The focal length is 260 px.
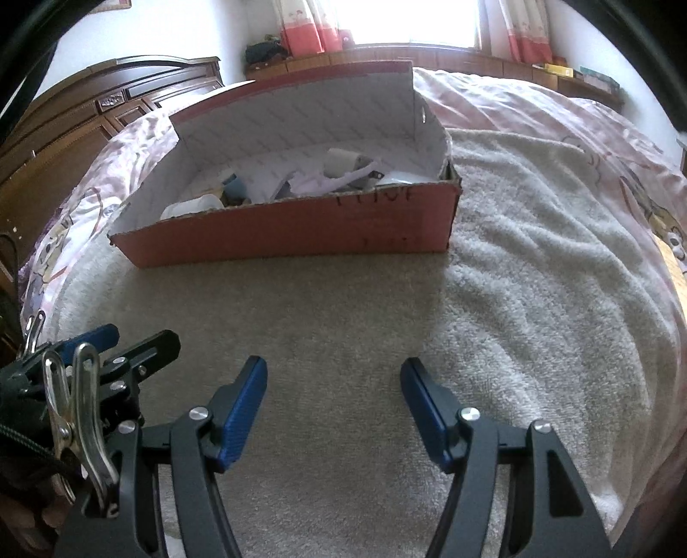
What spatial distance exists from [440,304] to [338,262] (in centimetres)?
6.6

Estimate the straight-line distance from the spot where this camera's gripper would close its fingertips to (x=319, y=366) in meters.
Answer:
0.008

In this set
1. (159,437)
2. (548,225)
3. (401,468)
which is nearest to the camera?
(159,437)

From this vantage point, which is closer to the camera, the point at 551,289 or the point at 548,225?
the point at 551,289

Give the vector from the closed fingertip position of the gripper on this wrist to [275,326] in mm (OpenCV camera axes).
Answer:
(-34, -18, 17)

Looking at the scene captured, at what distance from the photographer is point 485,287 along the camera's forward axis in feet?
0.44

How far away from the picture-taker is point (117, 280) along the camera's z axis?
206mm

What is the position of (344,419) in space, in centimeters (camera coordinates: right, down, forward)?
(0.6, 5.9, 11.3)

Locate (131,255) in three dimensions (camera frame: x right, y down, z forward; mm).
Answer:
(-184, -35, 188)

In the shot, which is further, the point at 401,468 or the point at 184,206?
the point at 184,206

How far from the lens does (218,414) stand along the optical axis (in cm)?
7.3

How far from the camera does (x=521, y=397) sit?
0.10 metres

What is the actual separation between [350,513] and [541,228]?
0.717ft

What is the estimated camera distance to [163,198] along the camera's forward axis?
0.24 metres

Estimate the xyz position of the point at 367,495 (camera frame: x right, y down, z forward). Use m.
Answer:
(0.016, 0.091, 0.092)

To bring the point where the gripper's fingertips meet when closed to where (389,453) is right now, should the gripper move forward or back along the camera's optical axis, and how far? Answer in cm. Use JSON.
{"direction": "back", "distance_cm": 2.8}

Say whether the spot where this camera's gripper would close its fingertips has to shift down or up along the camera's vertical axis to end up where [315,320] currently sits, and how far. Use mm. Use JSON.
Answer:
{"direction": "up", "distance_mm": 22}

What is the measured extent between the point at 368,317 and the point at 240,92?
0.26 m

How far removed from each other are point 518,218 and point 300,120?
22.8cm

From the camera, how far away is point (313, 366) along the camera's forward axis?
0.13 m

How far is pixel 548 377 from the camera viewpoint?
9.9 cm

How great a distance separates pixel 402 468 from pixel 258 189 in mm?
238

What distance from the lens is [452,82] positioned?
334 millimetres

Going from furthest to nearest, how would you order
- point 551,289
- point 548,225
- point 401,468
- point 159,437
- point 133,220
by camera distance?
point 133,220, point 548,225, point 551,289, point 401,468, point 159,437

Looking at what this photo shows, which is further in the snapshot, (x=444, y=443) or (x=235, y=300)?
(x=235, y=300)

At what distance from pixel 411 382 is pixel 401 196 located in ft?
0.28

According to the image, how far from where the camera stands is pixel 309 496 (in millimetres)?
95
